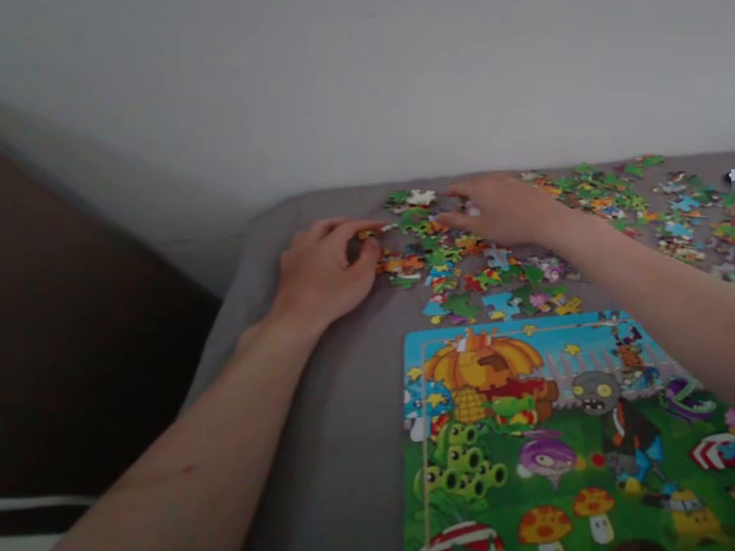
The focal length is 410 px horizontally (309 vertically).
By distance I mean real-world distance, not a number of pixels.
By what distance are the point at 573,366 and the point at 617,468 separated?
82 mm

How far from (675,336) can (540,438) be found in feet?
0.406

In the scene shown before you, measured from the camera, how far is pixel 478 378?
0.304 meters

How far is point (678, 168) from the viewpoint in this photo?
0.388 metres

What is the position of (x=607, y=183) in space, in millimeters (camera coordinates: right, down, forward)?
(267, -137, 402)

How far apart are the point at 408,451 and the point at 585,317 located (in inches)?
6.93

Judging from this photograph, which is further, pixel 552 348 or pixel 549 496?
pixel 552 348

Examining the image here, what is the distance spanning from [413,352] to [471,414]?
0.072 m

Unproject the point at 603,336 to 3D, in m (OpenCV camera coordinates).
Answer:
(0.181, 0.069, 0.295)

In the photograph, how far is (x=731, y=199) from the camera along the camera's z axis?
0.350m

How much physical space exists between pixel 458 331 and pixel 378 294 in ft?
0.278

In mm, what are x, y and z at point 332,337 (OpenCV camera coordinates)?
(-23, 63, 359)

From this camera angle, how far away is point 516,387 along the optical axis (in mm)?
291

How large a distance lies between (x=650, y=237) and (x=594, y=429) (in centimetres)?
23.8

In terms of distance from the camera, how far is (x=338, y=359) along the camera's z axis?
1.125 ft

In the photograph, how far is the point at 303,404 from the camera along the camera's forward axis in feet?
1.055

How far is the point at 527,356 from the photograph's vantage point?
30.5cm

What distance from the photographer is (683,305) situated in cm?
20.5

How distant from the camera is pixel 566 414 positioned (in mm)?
270
